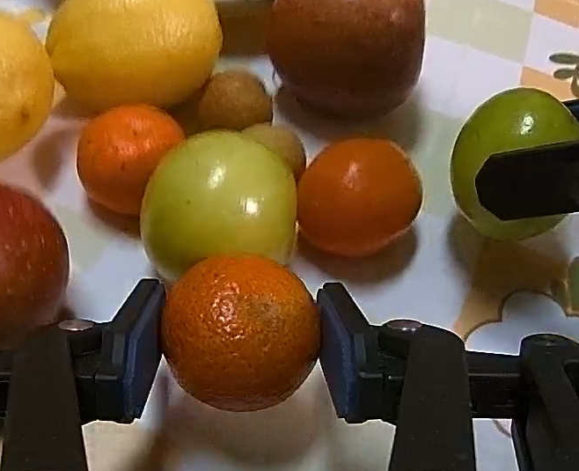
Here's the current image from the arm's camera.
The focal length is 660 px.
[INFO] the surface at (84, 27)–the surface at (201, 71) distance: 4 centimeters.
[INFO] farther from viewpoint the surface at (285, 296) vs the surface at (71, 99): The surface at (71, 99).
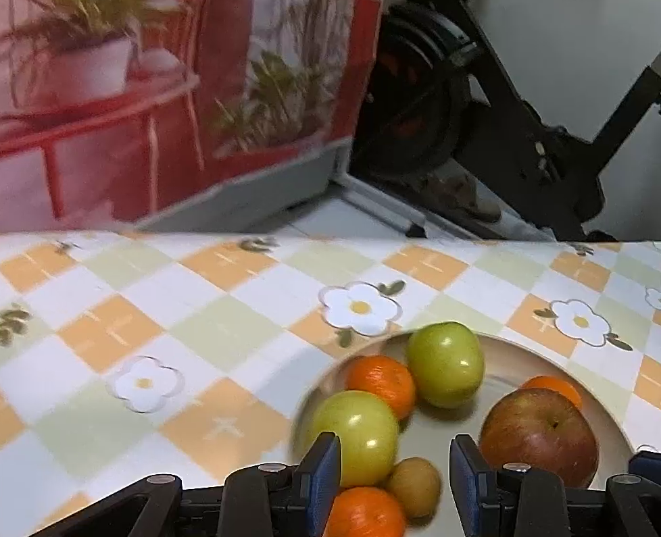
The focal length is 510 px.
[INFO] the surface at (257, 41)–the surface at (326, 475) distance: 93 centimeters.
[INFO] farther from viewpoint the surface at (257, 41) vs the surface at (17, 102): The surface at (257, 41).
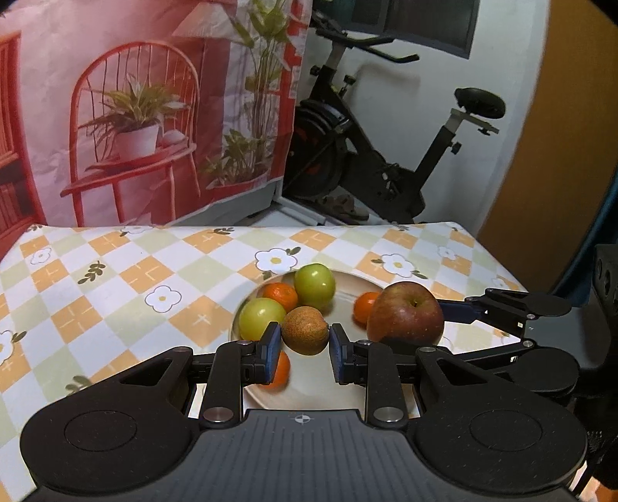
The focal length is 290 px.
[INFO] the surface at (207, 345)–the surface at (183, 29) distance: 81 centimeters.
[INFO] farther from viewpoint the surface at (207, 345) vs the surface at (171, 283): The surface at (171, 283).
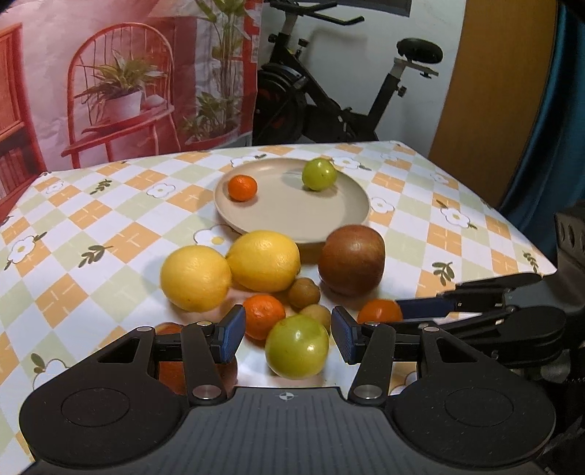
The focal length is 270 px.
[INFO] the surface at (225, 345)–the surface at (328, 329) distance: 12 centimeters.
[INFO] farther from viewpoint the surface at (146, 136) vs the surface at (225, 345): The surface at (146, 136).
